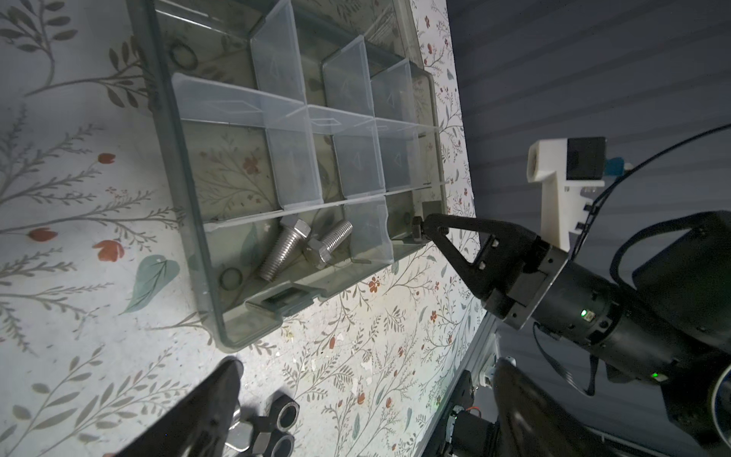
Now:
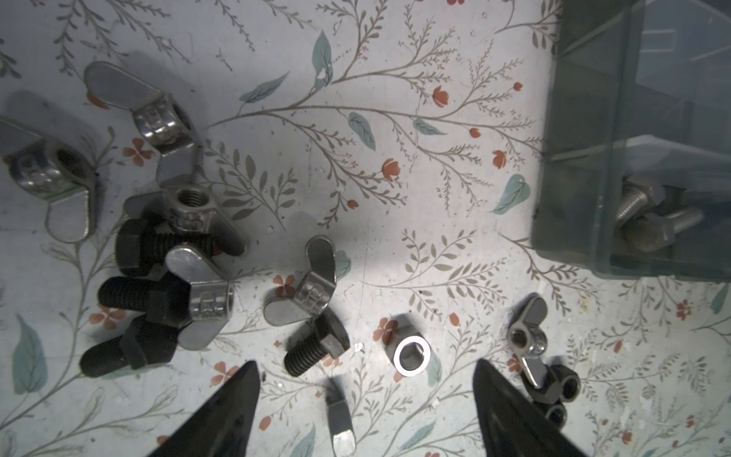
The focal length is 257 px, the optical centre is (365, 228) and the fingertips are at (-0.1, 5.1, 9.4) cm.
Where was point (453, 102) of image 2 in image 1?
out of view
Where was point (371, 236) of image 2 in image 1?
out of view
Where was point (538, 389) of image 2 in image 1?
[245, 450]
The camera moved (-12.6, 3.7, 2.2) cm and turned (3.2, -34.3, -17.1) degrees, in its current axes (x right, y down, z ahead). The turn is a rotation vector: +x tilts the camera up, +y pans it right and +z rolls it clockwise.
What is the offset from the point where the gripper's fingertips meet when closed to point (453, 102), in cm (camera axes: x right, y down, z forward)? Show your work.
Same point in image 1: out of view, so can't triangulate
Depth ≈ 16.2 cm
Right of the camera ≈ 5.5 cm
Down from the camera ≈ -7.4 cm
From the fingertips = (right, down, depth) - fingertips = (5.5, -7.4, 16.2) - (-0.1, 5.1, 9.4) = (5.6, -12.5, 6.8) cm
Would closing now pinch that exact spot? no
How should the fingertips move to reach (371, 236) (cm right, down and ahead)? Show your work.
Same point in image 1: out of view, so can't triangulate
Depth ≈ 15.5 cm
Right of the camera = (x - centre x) × depth / focal length = (371 - 365) × 15.5 / 257 = 0.4 cm
Down from the camera = (y - centre y) × depth / focal length = (236 - 228) × 15.5 / 257 = 0.5 cm
From the fingertips = (right, down, depth) - fingertips = (0.4, 0.5, 15.5) - (-0.1, 5.1, 9.4) = (0.5, -4.6, 6.1) cm
Would closing now pinch that exact spot? no
